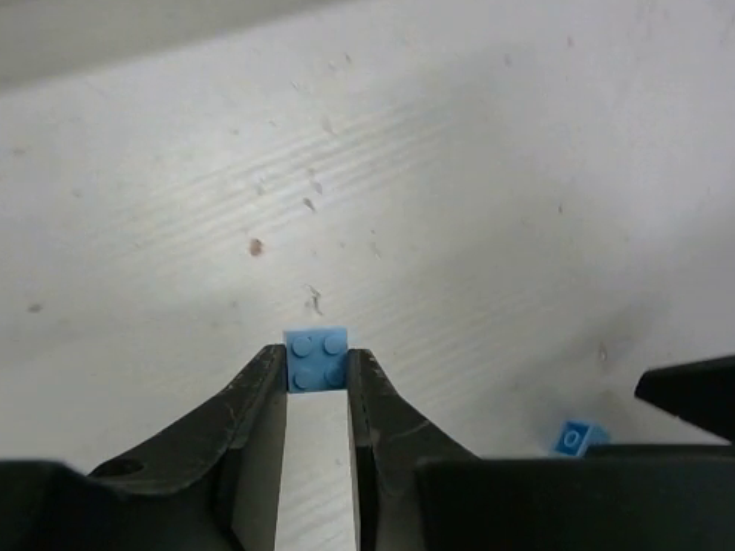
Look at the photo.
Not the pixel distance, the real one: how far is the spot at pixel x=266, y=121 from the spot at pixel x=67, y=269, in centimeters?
~8.2 centimeters

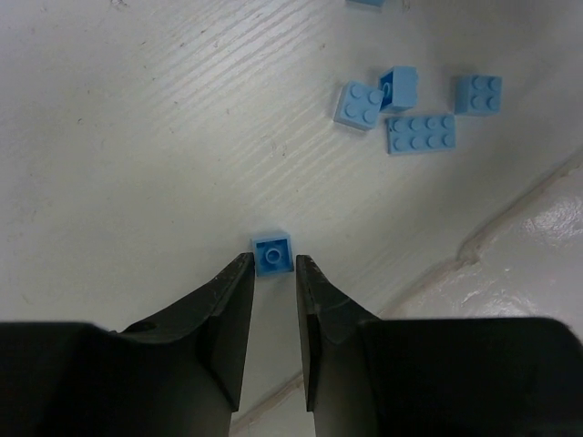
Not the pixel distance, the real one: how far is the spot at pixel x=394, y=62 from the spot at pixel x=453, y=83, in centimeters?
~3.0 centimeters

